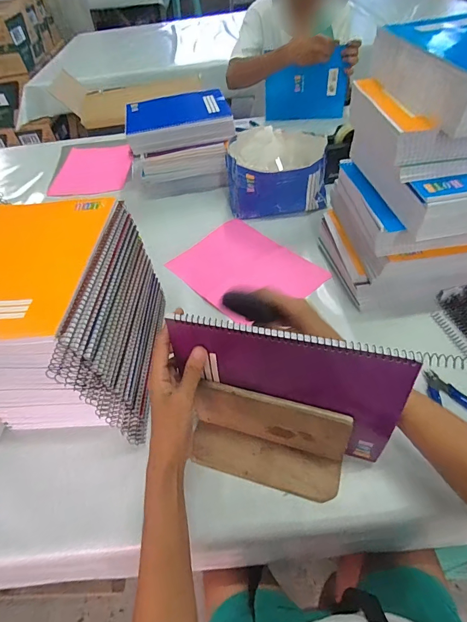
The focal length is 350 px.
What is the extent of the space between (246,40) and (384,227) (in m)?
0.91

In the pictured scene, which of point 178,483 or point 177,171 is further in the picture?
point 177,171

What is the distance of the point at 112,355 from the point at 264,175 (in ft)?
1.56

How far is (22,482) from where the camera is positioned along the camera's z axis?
481 millimetres

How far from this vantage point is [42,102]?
5.076 ft

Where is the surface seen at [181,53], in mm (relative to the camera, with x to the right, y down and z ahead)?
(-245, -1209, 1638)

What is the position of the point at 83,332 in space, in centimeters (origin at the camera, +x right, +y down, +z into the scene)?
(-16.1, 2.3, 37.5)

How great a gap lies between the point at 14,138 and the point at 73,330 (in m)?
2.31

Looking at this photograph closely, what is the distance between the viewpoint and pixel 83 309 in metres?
0.38

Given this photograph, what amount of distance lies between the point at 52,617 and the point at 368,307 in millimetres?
1191

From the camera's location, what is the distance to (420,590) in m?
0.50

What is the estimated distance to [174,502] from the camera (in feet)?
1.14

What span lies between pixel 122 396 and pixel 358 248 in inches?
17.83

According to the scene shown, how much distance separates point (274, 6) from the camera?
105.5 cm

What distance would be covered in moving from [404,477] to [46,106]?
1901mm

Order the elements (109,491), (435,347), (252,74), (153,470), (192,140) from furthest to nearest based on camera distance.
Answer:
(252,74) → (192,140) → (435,347) → (109,491) → (153,470)

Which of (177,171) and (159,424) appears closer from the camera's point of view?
(159,424)

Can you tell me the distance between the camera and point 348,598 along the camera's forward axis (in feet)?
1.47

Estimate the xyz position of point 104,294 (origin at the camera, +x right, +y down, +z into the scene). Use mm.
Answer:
(-157, -20, 427)

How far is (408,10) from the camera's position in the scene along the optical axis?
171.6cm

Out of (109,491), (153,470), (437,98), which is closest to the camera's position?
(153,470)

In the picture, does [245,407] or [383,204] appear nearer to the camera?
[245,407]

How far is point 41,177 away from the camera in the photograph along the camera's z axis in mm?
988
